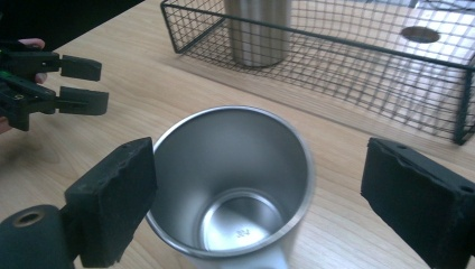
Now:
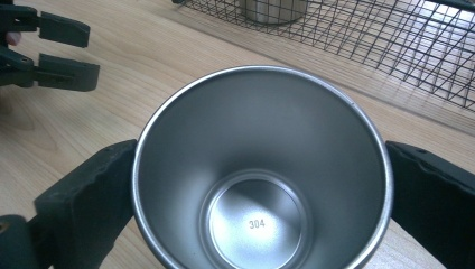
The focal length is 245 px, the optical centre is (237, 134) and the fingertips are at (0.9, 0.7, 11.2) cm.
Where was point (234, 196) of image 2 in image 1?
[225, 212]
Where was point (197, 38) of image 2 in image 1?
[195, 81]
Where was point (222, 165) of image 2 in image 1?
[214, 185]
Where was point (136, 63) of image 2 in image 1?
[144, 104]
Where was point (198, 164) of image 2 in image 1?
[195, 184]
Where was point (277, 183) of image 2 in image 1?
[259, 199]
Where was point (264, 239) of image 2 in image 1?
[249, 245]
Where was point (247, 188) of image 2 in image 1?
[235, 205]
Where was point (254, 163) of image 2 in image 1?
[240, 183]
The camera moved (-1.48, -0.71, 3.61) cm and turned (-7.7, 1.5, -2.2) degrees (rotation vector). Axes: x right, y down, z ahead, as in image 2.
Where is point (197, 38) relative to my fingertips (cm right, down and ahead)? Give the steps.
In image 1: (195, 81)
Lens distortion: small
Corrected for the turn = (195, 81) rotated by (7.7, -1.5, 2.2) degrees = (189, 43)
Disparity in x = 189 - 197 = -8 px, too small to triangulate
Estimated depth ~ 28.5 cm
Right of the camera = (x - centre x) * depth / focal length = (197 - 237) * 28.5 / 245 = -4.7 cm
Down from the camera = (y - centre y) * depth / focal length = (38 - 134) * 28.5 / 245 = -11.2 cm
From the fingertips = (right, down, depth) - fingertips = (-4.7, -11.2, 28.5) - (0.9, 0.7, 11.2) = (-5.6, -11.9, 17.3) cm
Is that point where the fingertips would close? no
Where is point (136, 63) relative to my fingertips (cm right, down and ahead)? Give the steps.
In image 1: (144, 104)
Lens distortion: small
Corrected for the turn = (144, 104) rotated by (7.7, -1.5, 2.2) degrees = (136, 65)
Disparity in y = 65 - 63 = 2 px, too small to triangulate
Estimated depth ~ 26.9 cm
Right of the camera ~ -11.2 cm
Down from the camera ~ -7.9 cm
From the fingertips = (right, down, depth) - fingertips = (-11.2, -7.9, 26.9) - (0.9, 0.7, 11.2) = (-12.1, -8.6, 15.7) cm
Is that point where the fingertips would close? no
